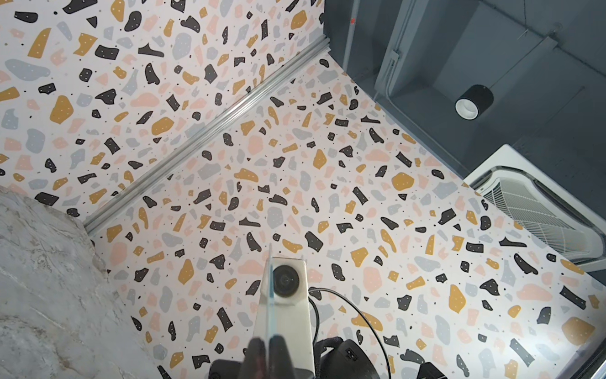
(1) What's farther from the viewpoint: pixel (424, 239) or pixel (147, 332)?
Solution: Pixel (424, 239)
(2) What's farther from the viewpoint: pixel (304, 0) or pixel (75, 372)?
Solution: Pixel (304, 0)
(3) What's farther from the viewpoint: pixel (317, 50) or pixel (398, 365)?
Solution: Pixel (317, 50)
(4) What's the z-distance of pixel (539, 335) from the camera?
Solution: Roughly 79.5 centimetres
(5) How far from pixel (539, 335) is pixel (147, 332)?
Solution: Roughly 94.2 centimetres
